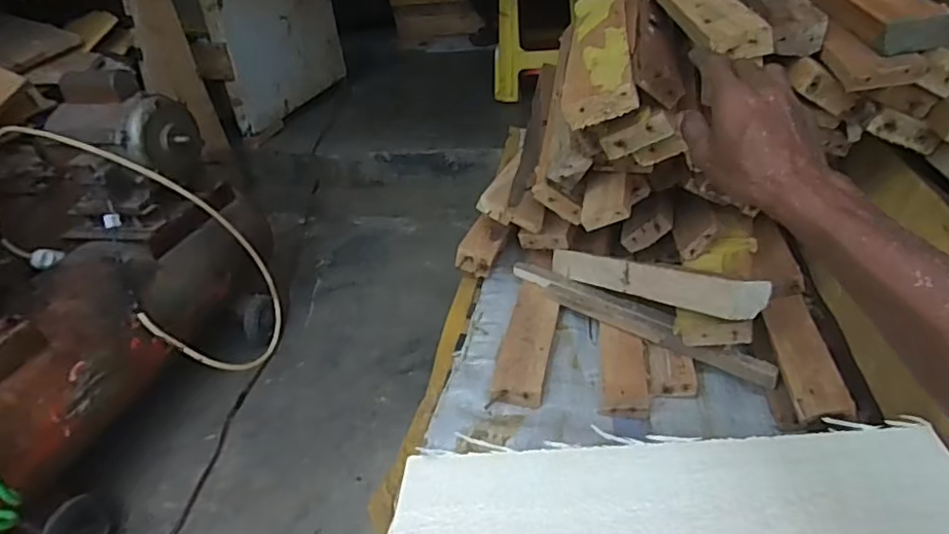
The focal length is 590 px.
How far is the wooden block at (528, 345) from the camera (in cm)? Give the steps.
Endpoints: (538, 286), (512, 404)
Physical span ≈ 16.1 cm
Apparent span = √((538 − 512)² + (404 − 286)²) = 121 px
Distance = focal length × physical span ÷ apparent span = 590 × 16.1 ÷ 121 = 78.5 cm
